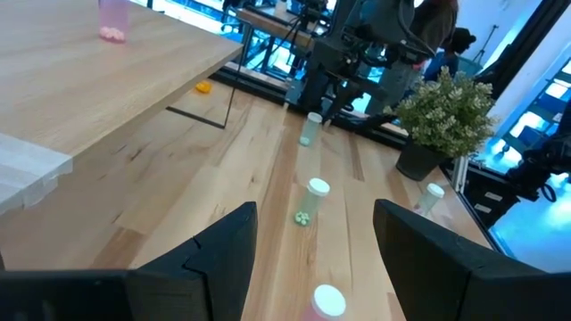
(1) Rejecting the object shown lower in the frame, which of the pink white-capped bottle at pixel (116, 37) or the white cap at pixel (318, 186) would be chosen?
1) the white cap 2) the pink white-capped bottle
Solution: 2
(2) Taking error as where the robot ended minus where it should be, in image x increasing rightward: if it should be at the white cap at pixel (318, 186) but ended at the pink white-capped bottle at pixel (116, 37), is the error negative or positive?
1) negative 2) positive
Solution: 1
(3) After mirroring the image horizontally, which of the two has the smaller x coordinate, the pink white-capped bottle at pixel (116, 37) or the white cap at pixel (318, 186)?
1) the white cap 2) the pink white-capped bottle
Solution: 1
